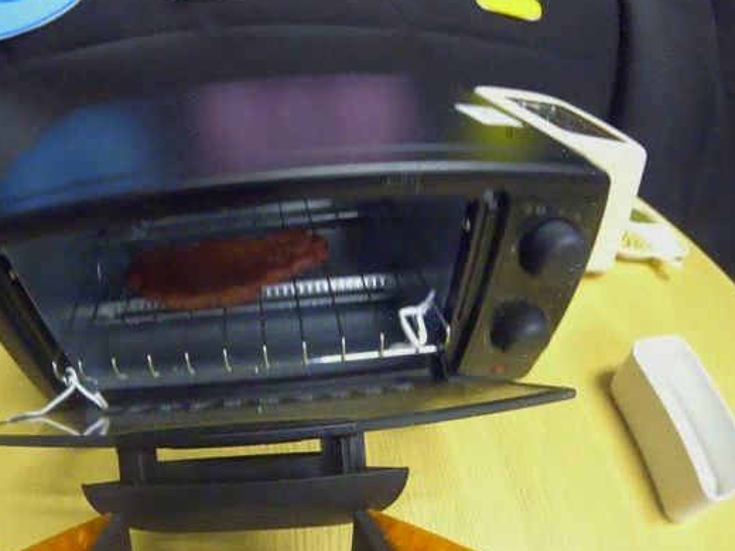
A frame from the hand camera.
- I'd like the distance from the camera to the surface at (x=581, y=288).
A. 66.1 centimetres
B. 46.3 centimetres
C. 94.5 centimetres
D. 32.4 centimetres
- B
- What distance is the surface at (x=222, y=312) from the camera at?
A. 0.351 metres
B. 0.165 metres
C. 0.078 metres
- A
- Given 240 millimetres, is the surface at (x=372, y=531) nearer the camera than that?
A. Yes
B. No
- A
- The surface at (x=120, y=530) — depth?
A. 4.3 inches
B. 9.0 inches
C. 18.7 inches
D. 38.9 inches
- A
